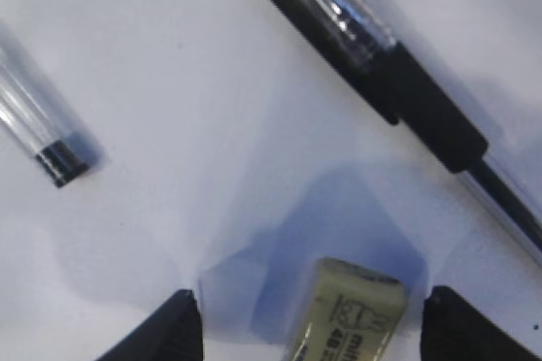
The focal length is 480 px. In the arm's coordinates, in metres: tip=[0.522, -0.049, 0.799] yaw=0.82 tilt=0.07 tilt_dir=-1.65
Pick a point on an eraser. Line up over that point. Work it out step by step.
Eraser: pixel (344, 331)
Where the gripper would land: (308, 301)
Offset right in the picture ~ 0.009 m
Offset up in the picture ~ -0.002 m
Picture right, in the arm's axes = (cos(yaw), sin(yaw)) = (cos(0.82), sin(0.82)) = (0.682, 0.731)
Picture up, in the arm's axes = (-sin(yaw), cos(yaw)) = (-0.731, 0.682)
Move = offset right * picture right + offset up * picture up = 0.009 * (0.682, 0.731) + (-0.002) * (-0.731, 0.682) = (0.008, 0.005) m
Target = tip + move = (0.522, -0.049) + (0.008, 0.005) = (0.530, -0.044) m
Distance to move = sqrt(0.008**2 + 0.005**2) = 0.009 m
Lined up to begin with (within 0.02 m)? 0.009 < 0.02, so yes
